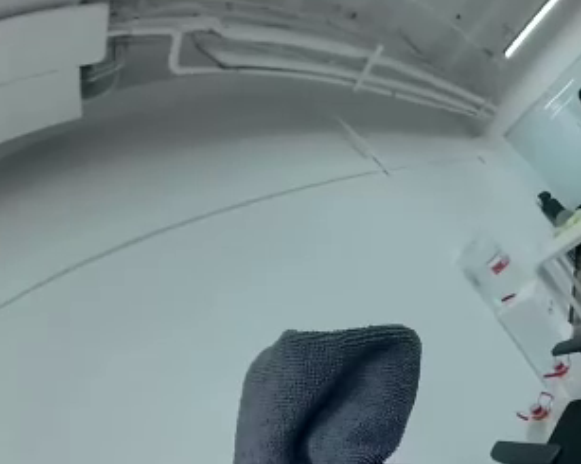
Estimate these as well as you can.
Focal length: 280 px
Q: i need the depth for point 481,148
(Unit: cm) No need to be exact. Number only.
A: 401
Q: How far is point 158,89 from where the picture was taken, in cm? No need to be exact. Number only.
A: 195
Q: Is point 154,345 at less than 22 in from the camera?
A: No.
